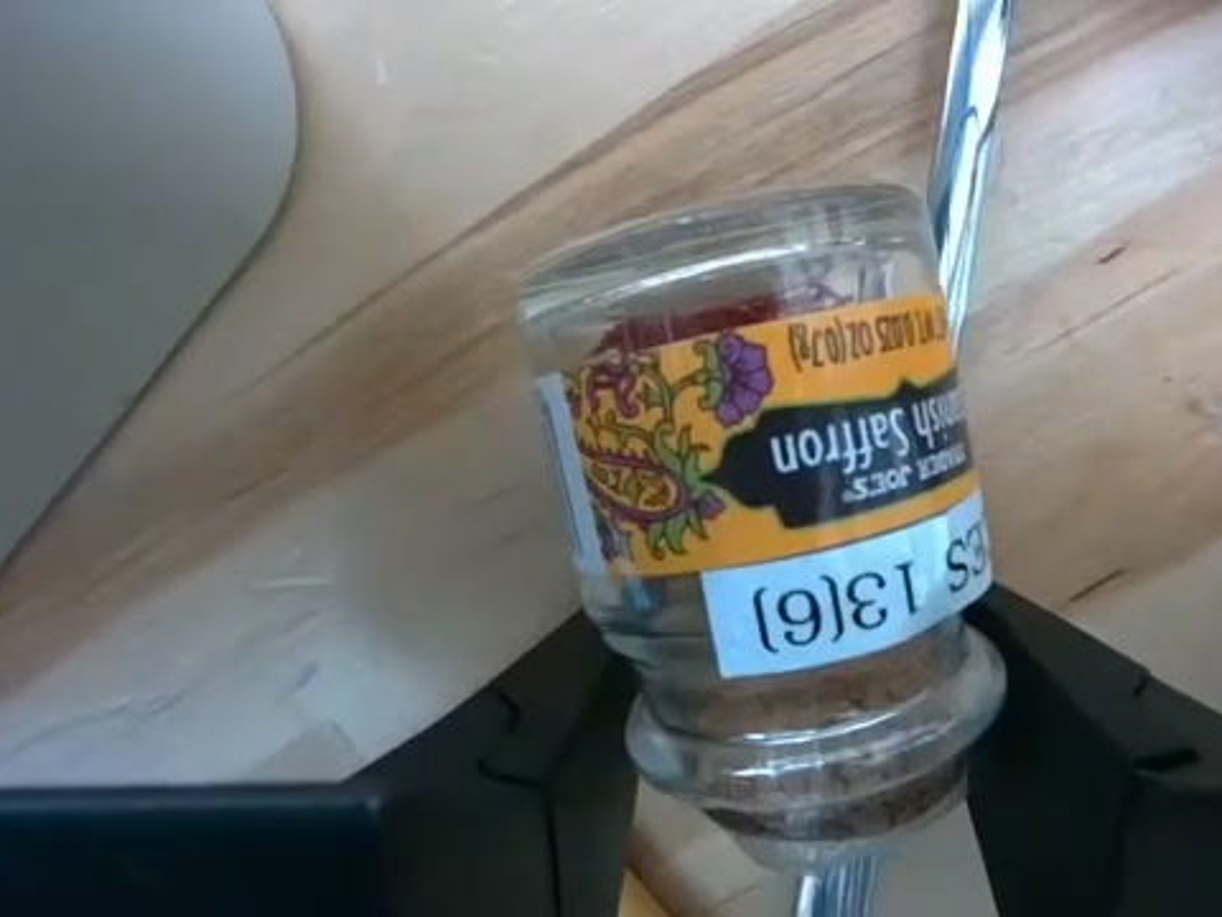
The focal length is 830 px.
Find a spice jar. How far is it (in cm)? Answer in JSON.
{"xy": [739, 342], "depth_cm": 6.5}
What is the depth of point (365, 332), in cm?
10.6
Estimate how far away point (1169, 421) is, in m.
0.105
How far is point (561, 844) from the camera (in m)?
0.067
